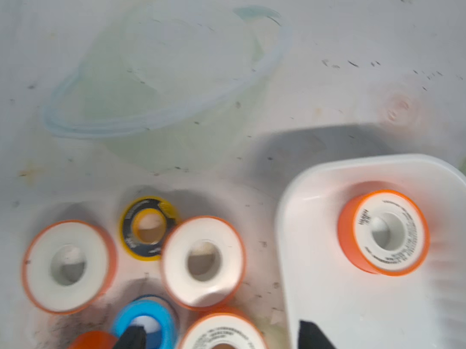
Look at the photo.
If the blue spool near (150,309) moves right, does it get farther from the gripper?

No

Please indicate whether the gripper jaws are to the right or left of the orange-and-white spool near (382,223) in the image.

Left

Picture-wise, is the orange-and-white spool near (382,223) up or down from the blue spool near (150,309)?

Up

Would the fingertips overshoot the orange-and-white spool near (382,223) if the gripper advanced 6cm?

No

